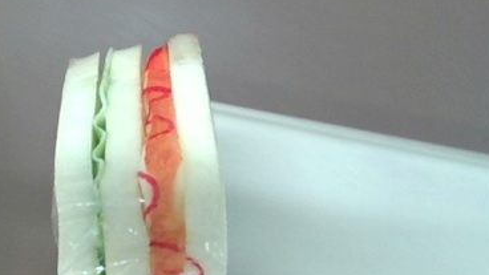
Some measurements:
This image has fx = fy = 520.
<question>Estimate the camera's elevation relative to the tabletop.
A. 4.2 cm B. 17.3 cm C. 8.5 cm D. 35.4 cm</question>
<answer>D. 35.4 cm</answer>
